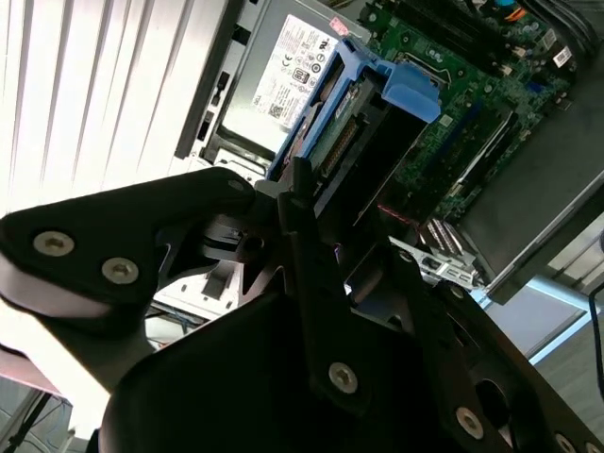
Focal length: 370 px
Find the depth of the point at x=334, y=287. (in cm) Number only.

8.7

Find the depth of the point at x=587, y=93. (in cm) Number only.

39.7

Find the depth of the point at x=550, y=275. (in cm) Number only.

58.1

